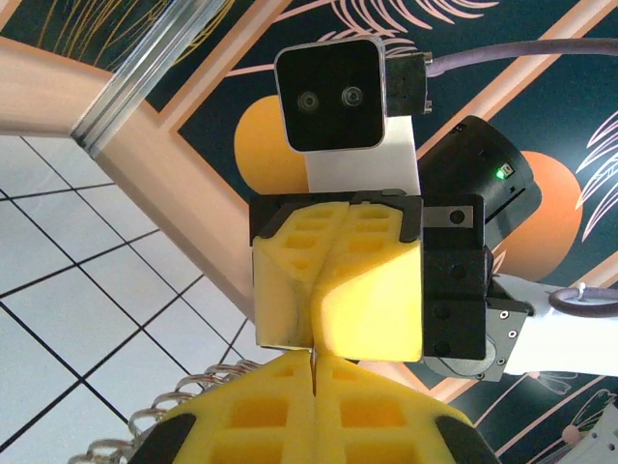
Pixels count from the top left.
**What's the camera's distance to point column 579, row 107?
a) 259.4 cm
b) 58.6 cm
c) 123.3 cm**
b

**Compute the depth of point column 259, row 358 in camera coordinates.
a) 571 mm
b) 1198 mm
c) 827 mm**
a

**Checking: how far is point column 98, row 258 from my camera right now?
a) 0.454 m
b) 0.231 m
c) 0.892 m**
a

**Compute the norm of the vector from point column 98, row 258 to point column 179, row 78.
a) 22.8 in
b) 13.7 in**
b

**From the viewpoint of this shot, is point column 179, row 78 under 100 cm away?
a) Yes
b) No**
a

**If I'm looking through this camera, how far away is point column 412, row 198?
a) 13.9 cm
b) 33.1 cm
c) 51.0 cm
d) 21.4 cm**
a

